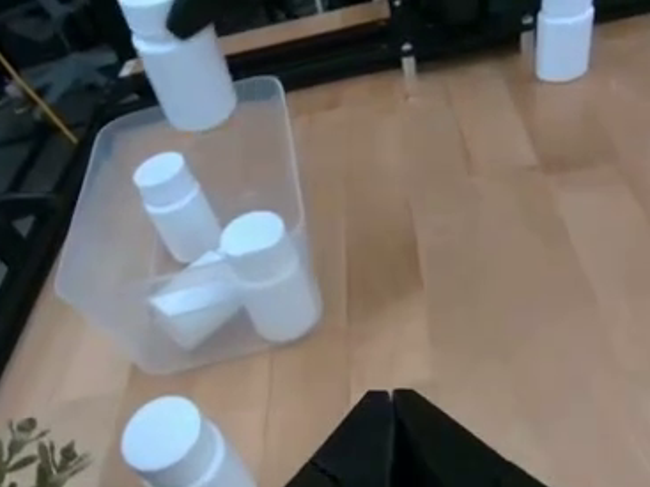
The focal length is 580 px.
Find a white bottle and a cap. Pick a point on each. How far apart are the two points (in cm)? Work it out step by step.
White bottle: at (197, 477), depth ≈ 24.2 cm
Cap: at (169, 441), depth ≈ 23.4 cm
Difference in the image plane ≈ 1.9 cm
Depth difference = 24.2 - 23.4 = 0.8 cm
Total distance = √(difference in the image plane² + depth difference²) = √(1.9² + 0.8²) = 2.1 cm
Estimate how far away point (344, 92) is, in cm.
53.7
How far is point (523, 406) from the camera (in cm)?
28.4
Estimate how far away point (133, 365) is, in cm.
36.7
